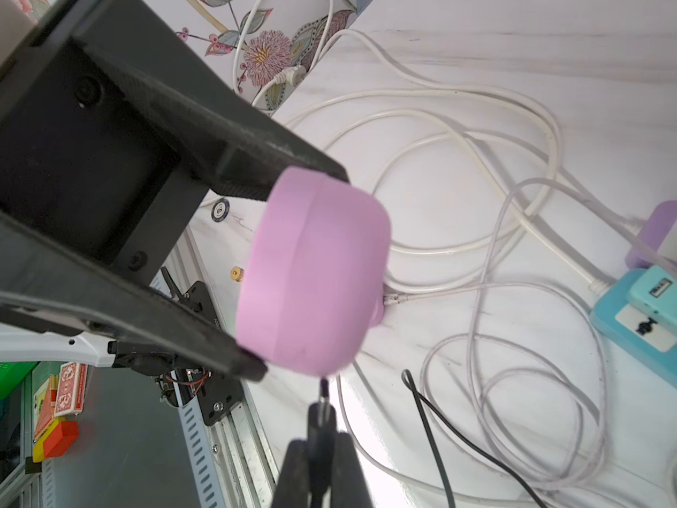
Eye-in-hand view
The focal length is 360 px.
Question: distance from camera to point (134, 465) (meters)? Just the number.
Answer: 0.518

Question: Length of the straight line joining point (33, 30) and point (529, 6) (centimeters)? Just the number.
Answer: 49.7

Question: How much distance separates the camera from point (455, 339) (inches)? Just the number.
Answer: 14.2

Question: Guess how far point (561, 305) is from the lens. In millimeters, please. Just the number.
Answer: 330

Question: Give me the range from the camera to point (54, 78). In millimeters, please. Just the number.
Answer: 83

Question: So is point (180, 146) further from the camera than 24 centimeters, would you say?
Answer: No

